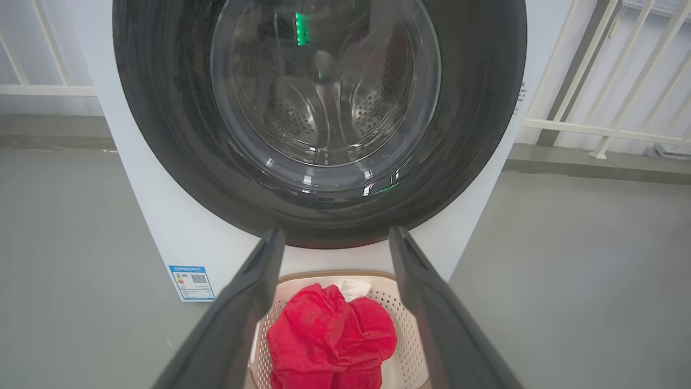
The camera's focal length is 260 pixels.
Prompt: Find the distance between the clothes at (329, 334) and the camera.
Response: About 43.4 centimetres.

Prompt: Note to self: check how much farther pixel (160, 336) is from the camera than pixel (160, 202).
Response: About 10.8 centimetres.

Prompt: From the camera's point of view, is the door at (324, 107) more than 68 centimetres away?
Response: No.

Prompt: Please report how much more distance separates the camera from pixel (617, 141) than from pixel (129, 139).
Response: About 112.5 centimetres.

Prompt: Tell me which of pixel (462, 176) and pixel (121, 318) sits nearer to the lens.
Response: Pixel (462, 176).

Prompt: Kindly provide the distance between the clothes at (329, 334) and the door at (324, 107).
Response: About 36.2 centimetres.

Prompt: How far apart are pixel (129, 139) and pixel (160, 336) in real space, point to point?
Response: About 40.9 centimetres.

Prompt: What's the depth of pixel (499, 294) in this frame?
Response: About 69.8 centimetres.

